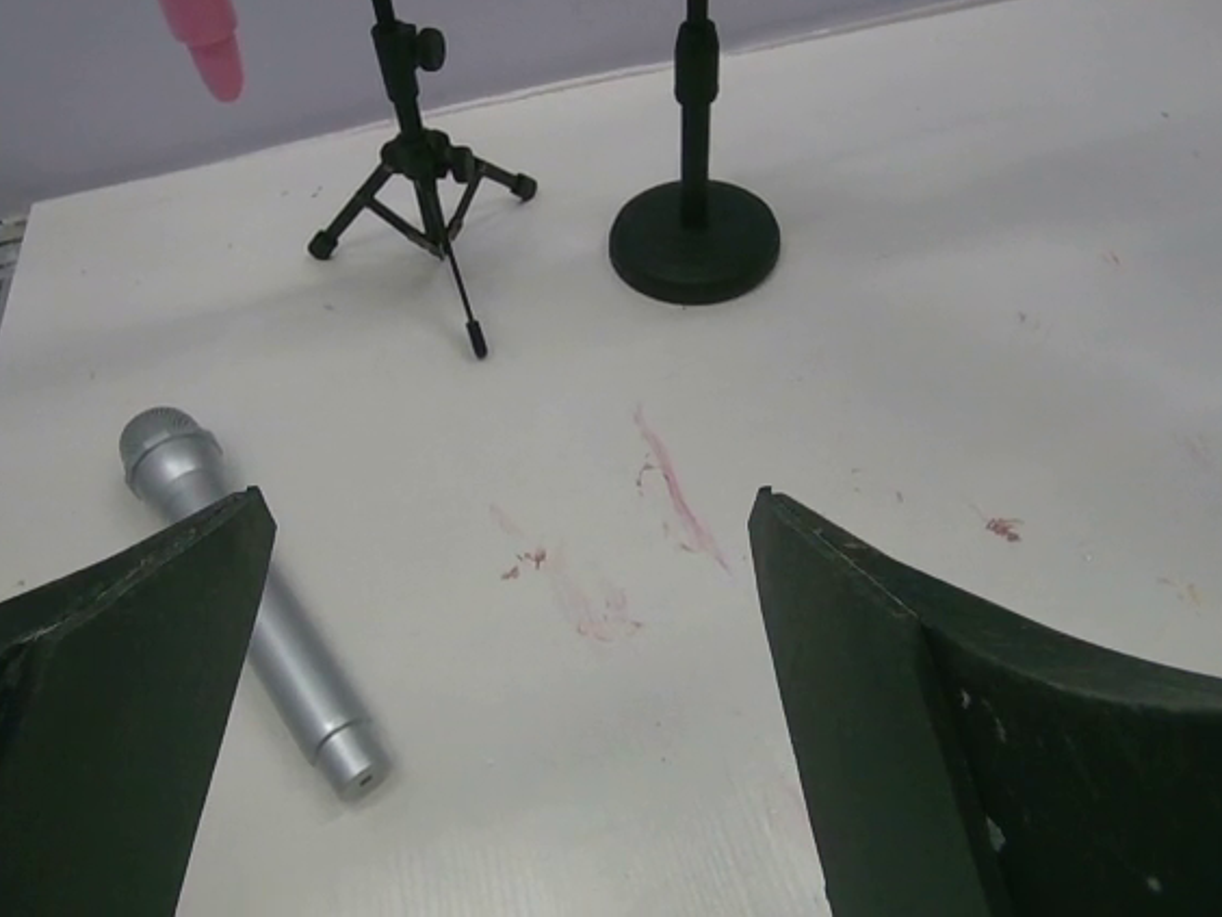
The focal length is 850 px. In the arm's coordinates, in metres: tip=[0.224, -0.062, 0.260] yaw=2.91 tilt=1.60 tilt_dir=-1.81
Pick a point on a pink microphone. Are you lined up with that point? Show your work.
Pink microphone: pixel (204, 29)
Where the gripper would land, going straight down: (587, 864)
Gap right in the picture ≈ -0.159 m
Gap up in the picture ≈ 0.315 m
Picture right, in the arm's axes = (cos(yaw), sin(yaw)) = (cos(2.91), sin(2.91)) = (-0.973, 0.230)
Picture up, in the arm's axes = (-sin(yaw), cos(yaw)) = (-0.230, -0.973)
Move = gap right · picture right + gap up · picture up = -0.159 · (-0.973, 0.230) + 0.315 · (-0.230, -0.973) = (0.082, -0.343) m
Target = tip + move = (0.224, -0.062) + (0.082, -0.343) = (0.306, -0.405) m
Distance to move = √(0.082² + (-0.343)²) = 0.353 m
Lined up (within 0.02 m)? 0.353 ≥ 0.02, so no
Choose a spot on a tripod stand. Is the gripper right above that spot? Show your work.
Tripod stand: pixel (421, 157)
Where the gripper would land, going straight down: (587, 864)
Gap right in the picture ≈ -0.079 m
Gap up in the picture ≈ 0.350 m
Picture right, in the arm's axes = (cos(yaw), sin(yaw)) = (cos(2.91), sin(2.91)) = (-0.973, 0.230)
Picture up, in the arm's axes = (-sin(yaw), cos(yaw)) = (-0.230, -0.973)
Move = gap right · picture right + gap up · picture up = -0.079 · (-0.973, 0.230) + 0.350 · (-0.230, -0.973) = (-0.004, -0.359) m
Target = tip + move = (0.224, -0.062) + (-0.004, -0.359) = (0.220, -0.421) m
Distance to move = √((-0.004)² + (-0.359)²) = 0.359 m
Lined up (within 0.02 m)? 0.359 ≥ 0.02, so no
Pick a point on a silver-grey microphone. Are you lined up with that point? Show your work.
Silver-grey microphone: pixel (172, 456)
Where the gripper would land, going straight down: (587, 864)
Gap right in the picture ≈ -0.203 m
Gap up in the picture ≈ 0.183 m
Picture right, in the arm's axes = (cos(yaw), sin(yaw)) = (cos(2.91), sin(2.91)) = (-0.973, 0.230)
Picture up, in the arm's axes = (-sin(yaw), cos(yaw)) = (-0.230, -0.973)
Move = gap right · picture right + gap up · picture up = -0.203 · (-0.973, 0.230) + 0.183 · (-0.230, -0.973) = (0.155, -0.225) m
Target = tip + move = (0.224, -0.062) + (0.155, -0.225) = (0.379, -0.287) m
Distance to move = √(0.155² + (-0.225)²) = 0.273 m
Lined up (within 0.02 m)? 0.273 ≥ 0.02, so no
